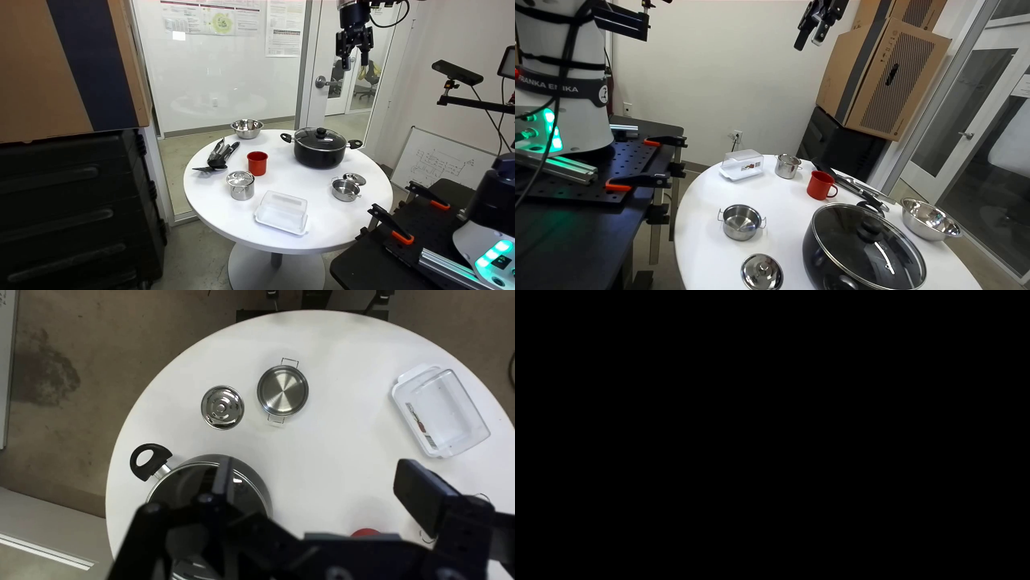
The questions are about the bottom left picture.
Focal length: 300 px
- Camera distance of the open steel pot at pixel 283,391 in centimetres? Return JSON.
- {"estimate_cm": 60.2}
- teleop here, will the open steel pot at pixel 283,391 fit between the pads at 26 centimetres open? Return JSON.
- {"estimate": true}
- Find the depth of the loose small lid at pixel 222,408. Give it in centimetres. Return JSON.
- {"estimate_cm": 63.9}
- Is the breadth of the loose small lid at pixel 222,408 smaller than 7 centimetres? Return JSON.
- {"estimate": false}
